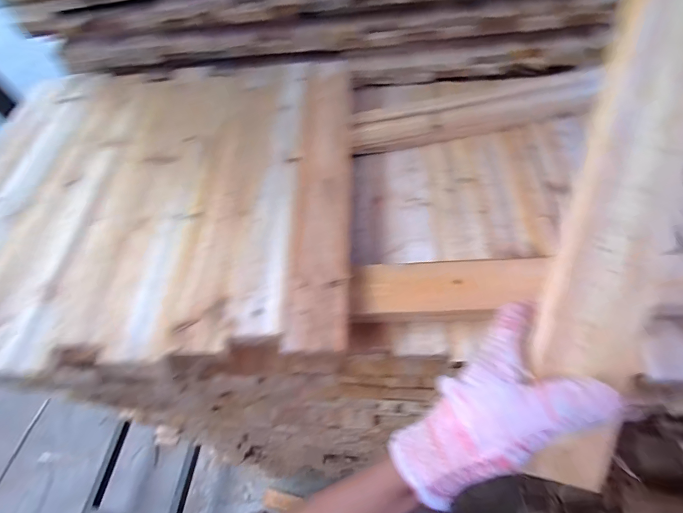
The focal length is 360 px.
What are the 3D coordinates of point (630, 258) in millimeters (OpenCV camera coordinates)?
(188, 1, 238)

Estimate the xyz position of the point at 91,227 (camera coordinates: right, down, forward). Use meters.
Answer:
(-0.318, -0.037, 0.464)

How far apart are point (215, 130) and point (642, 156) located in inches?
20.34

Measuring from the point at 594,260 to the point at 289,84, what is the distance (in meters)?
0.516

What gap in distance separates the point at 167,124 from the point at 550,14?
608 millimetres

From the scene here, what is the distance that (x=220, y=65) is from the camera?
645 millimetres

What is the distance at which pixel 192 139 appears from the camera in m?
0.547

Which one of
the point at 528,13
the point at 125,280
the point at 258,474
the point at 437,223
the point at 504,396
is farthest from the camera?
the point at 258,474

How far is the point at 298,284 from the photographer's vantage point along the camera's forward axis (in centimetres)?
40.4

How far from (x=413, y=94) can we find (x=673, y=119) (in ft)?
1.520

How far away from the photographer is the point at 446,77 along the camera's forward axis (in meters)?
0.622

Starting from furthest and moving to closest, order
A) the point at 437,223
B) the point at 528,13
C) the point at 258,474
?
the point at 258,474 → the point at 528,13 → the point at 437,223

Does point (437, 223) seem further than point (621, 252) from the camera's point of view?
Yes

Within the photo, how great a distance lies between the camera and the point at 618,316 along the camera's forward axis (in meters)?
0.240

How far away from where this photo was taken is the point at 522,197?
0.481m

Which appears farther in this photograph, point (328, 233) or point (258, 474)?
point (258, 474)

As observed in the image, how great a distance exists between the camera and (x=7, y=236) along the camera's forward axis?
44.9 cm

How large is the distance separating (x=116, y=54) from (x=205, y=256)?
1.523 feet

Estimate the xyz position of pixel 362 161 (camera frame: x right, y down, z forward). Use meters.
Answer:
(0.031, -0.145, 0.554)

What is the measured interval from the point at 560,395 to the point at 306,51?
623 mm

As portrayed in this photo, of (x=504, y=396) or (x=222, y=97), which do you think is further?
(x=222, y=97)

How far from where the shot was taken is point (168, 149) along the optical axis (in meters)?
0.537

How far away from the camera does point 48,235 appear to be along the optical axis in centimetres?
45.5
